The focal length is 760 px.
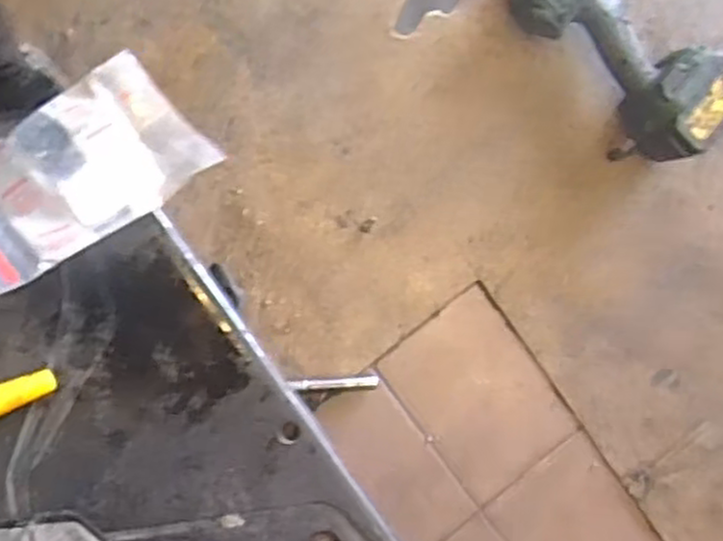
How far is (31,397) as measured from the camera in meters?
0.434

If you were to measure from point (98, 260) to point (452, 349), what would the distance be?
0.435 metres

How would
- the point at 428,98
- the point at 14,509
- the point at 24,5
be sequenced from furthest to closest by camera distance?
the point at 428,98 → the point at 24,5 → the point at 14,509

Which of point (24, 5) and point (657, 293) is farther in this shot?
point (657, 293)

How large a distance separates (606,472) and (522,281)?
240mm

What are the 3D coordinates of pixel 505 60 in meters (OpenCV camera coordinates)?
(0.154, -0.224, 0.808)

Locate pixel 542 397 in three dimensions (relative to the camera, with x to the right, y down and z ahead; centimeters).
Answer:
(19.8, 13.9, 82.6)

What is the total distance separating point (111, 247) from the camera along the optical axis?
45.7cm

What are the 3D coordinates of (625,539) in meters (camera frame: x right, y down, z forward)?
(0.299, 0.305, 0.853)

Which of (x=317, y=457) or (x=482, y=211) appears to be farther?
(x=482, y=211)

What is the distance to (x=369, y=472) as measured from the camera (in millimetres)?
785

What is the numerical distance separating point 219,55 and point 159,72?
59 mm

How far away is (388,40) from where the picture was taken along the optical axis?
0.770m

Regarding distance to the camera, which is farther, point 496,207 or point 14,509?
point 496,207

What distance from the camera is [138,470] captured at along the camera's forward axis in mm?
453

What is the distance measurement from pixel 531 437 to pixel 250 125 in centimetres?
44.4

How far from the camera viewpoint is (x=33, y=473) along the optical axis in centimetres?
44.6

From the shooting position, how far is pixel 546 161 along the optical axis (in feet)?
2.693

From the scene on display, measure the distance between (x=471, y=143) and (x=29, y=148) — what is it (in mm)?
481

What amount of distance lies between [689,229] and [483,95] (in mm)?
289

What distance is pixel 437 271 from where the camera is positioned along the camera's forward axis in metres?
0.785

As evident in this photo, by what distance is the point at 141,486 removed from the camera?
1.484 ft

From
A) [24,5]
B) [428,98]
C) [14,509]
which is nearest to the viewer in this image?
[14,509]
